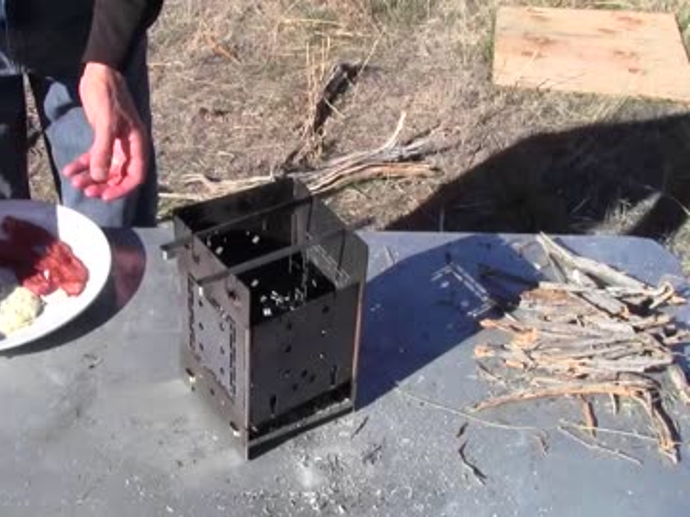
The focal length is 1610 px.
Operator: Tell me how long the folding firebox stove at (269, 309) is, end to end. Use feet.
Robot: 0.8
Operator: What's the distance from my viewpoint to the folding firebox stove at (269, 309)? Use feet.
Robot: 5.1
